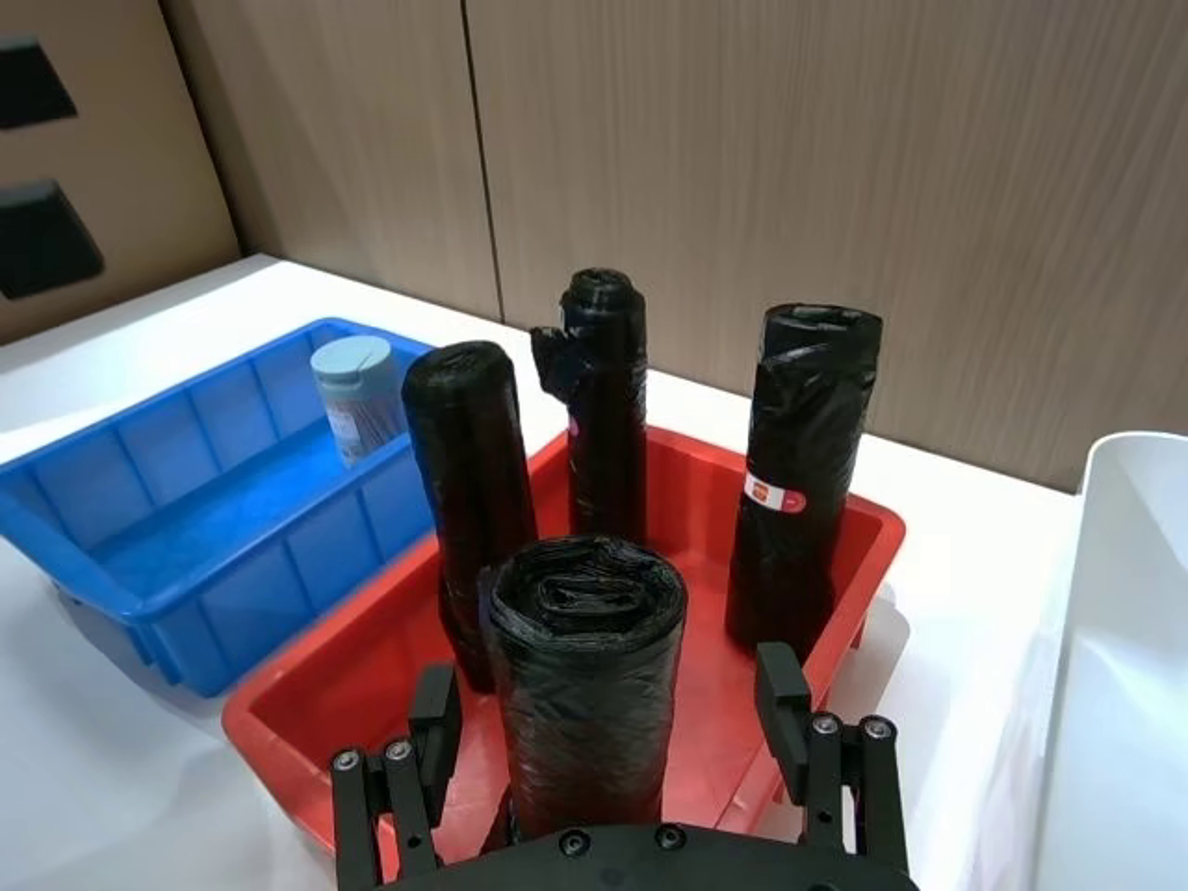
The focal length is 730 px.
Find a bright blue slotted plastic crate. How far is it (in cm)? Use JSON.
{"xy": [175, 492], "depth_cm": 46.4}
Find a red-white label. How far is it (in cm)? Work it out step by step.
Location: (778, 492)
Edge pixels: (744, 485), (803, 508)
Span in the image = √((803 - 744)² + (508 - 485)²) = 63 px
Physical span ≈ 2.6 cm
Distance from the camera = focal length × physical span / span in the image = 730 × 2.6 / 63 = 30.1 cm
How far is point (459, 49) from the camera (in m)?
0.548
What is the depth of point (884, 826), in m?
0.122
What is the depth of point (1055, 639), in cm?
21.6
